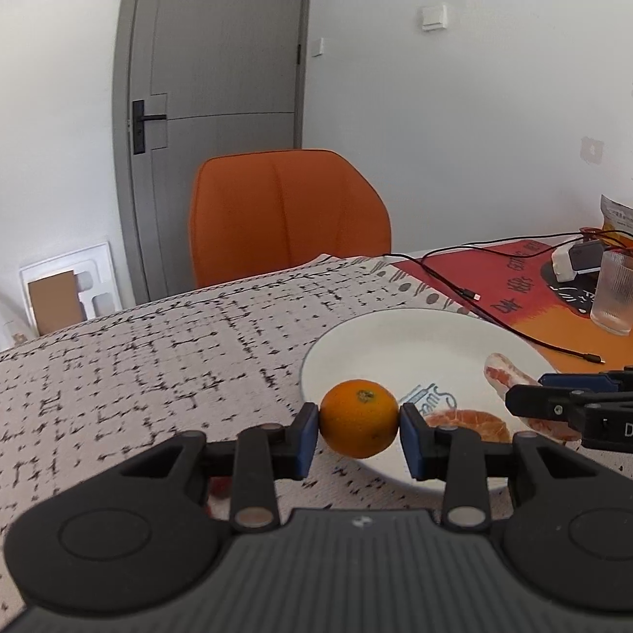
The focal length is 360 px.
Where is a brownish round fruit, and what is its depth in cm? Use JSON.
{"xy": [358, 412], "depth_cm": 14.4}
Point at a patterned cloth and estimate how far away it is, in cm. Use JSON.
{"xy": [90, 394], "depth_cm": 25.6}
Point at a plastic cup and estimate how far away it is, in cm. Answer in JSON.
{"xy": [625, 280], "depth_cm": 38.4}
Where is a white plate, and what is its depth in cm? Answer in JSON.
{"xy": [428, 357], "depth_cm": 32.9}
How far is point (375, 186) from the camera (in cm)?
127.5
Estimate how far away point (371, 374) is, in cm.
30.4
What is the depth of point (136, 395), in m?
0.264
